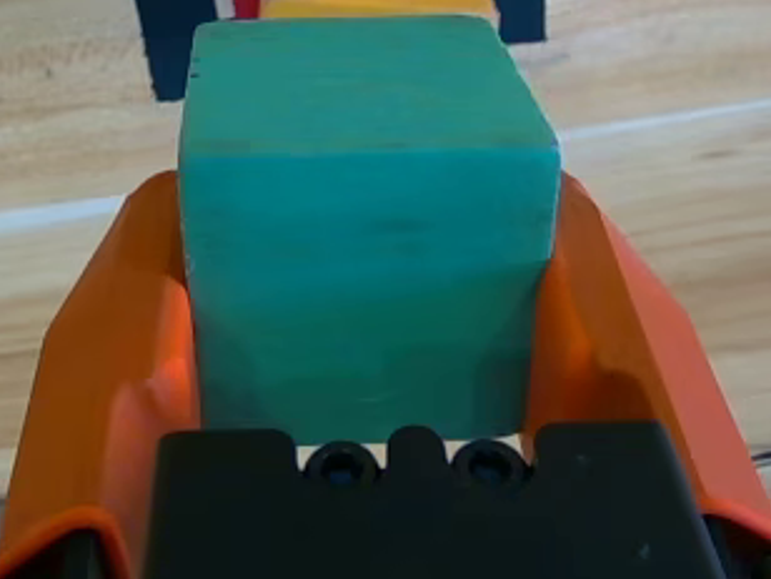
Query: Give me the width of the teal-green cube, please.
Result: 4.2 cm
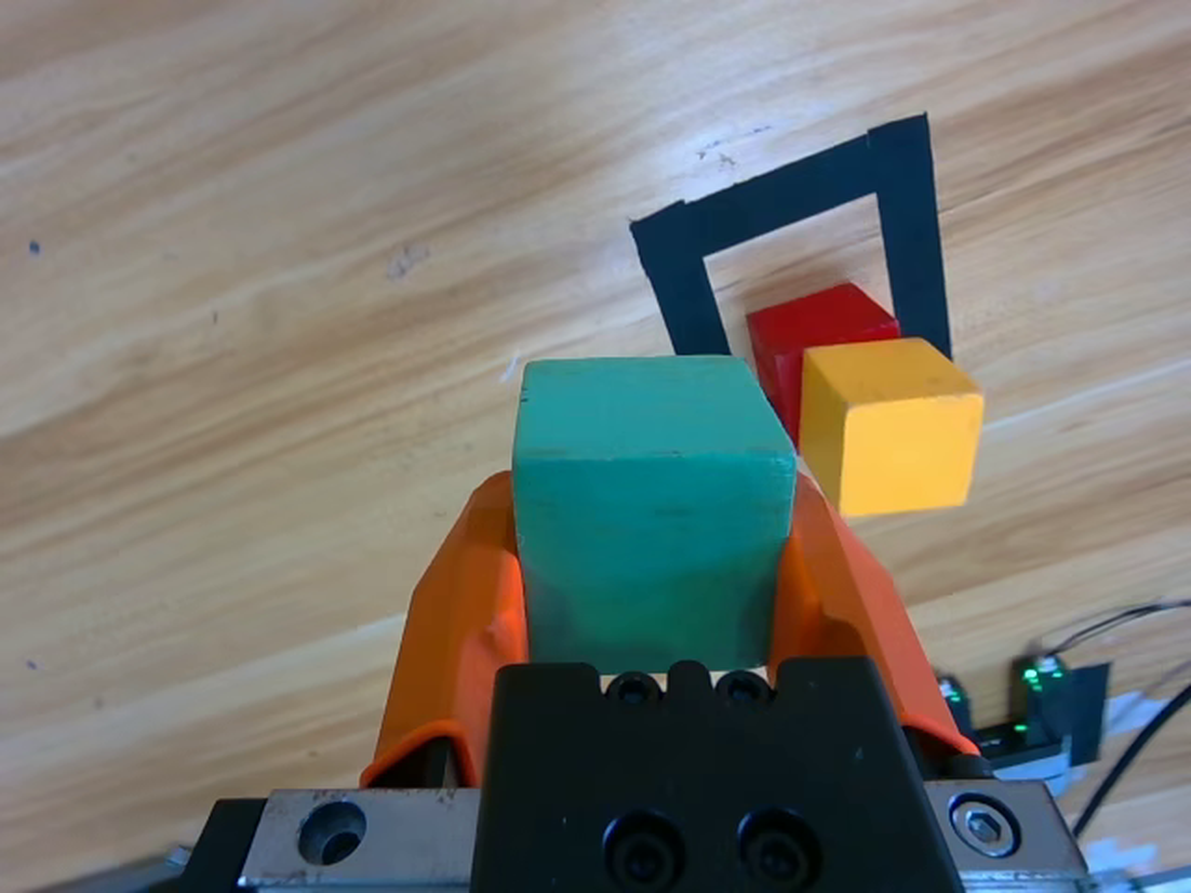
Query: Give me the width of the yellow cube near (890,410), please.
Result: 5.2 cm
